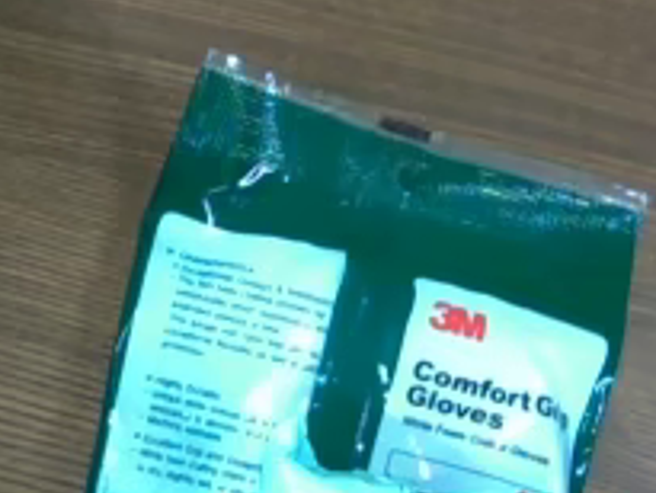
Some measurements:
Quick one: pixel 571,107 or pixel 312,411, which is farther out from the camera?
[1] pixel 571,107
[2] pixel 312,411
1
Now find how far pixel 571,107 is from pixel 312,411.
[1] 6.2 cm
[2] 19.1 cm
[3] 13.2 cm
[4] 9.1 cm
3
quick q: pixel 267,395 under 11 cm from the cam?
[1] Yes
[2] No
2
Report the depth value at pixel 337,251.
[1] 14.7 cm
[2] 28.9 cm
2
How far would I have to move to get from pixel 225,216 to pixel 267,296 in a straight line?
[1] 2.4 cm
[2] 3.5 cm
1
